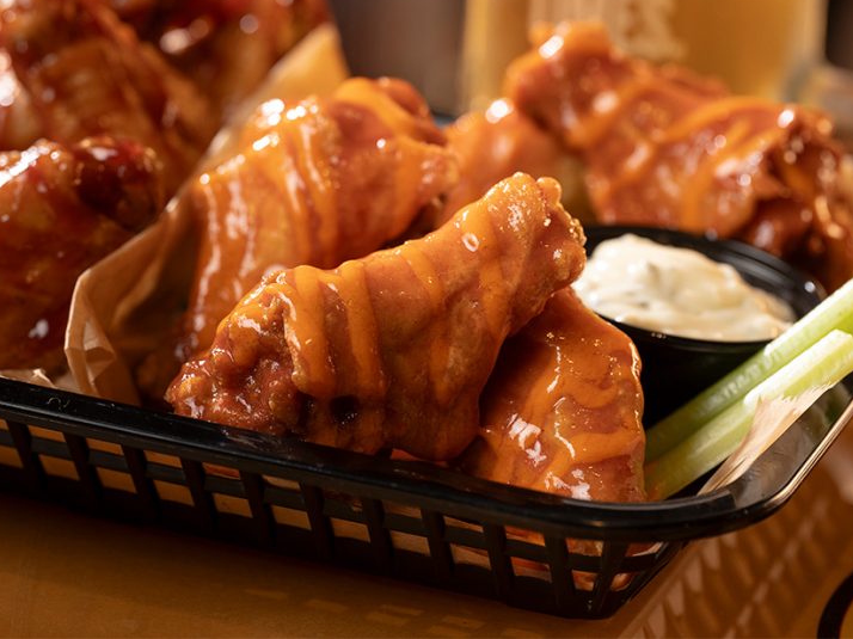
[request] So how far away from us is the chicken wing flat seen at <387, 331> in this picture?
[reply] 44.6 centimetres
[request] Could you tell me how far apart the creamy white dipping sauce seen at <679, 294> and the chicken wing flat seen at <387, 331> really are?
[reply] 10.0 centimetres
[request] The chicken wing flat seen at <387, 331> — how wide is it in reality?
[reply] 4.2 centimetres
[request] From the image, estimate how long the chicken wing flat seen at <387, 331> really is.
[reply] 8.4 centimetres
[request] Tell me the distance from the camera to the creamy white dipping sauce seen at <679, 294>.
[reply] 52.3 centimetres
